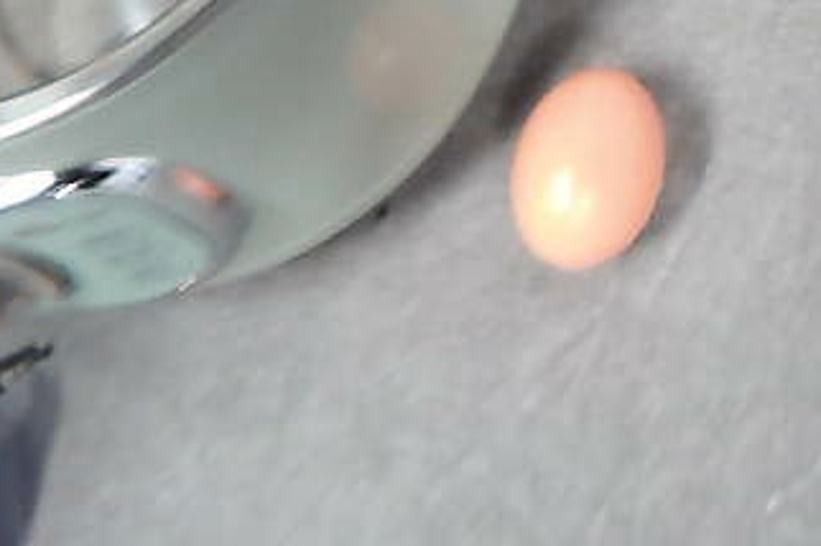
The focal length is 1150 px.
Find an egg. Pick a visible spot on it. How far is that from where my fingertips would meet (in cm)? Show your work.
Where the fingertips would meet: pixel (481, 376), depth ≈ 13.4 cm
Egg: pixel (587, 167), depth ≈ 31.5 cm
Forward = object depth - fingertip depth = 31.5 - 13.4 = 18.1 cm
Right of the fingertips ≈ 2.9 cm
Down from the fingertips ≈ -2.2 cm
Straight-line distance = √(forward² + right² + down²) = √(18.1² + 2.9² + (-2.2)²) = 18.5 cm
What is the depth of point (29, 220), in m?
0.274
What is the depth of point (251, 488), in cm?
34.9
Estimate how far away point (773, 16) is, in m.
0.353
